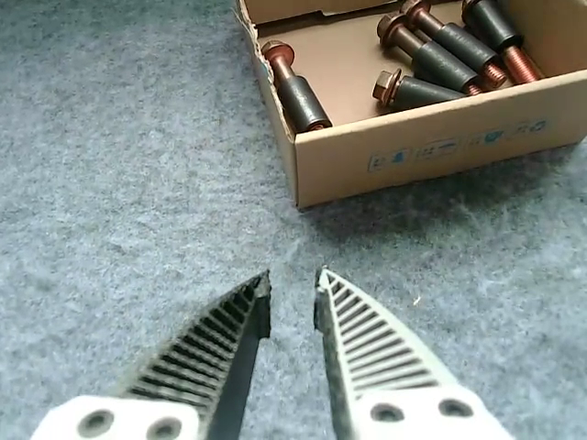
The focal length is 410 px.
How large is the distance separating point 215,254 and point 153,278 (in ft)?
0.096

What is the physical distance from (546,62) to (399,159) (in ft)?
0.369

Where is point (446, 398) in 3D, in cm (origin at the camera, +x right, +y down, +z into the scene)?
(3.1, 3.6, 8.4)

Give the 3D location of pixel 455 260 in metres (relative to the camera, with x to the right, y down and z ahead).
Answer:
(0.073, 0.019, 0.185)

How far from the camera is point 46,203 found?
21.1 cm

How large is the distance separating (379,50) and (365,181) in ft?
0.332

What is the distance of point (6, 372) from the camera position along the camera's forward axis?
17.2 cm

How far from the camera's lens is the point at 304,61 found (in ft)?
0.807

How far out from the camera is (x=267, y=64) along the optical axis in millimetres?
175

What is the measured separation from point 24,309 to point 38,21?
20.7 centimetres

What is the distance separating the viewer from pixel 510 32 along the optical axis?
0.227 metres

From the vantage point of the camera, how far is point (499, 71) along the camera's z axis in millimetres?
215

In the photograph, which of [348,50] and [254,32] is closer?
[254,32]

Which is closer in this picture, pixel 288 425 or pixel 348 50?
pixel 288 425

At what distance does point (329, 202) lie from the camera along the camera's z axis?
0.202 m

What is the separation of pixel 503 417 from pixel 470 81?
15.7 cm

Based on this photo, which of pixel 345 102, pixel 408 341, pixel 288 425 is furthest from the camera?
pixel 345 102

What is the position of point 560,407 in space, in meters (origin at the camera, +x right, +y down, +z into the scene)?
(0.101, 0.071, 0.156)

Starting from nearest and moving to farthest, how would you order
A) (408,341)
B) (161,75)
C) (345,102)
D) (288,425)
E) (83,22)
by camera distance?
(408,341) < (288,425) < (345,102) < (161,75) < (83,22)

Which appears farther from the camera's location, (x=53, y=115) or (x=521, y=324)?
(x=53, y=115)

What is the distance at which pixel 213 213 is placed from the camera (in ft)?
0.666

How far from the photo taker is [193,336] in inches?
3.89

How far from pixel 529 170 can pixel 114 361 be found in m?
0.211
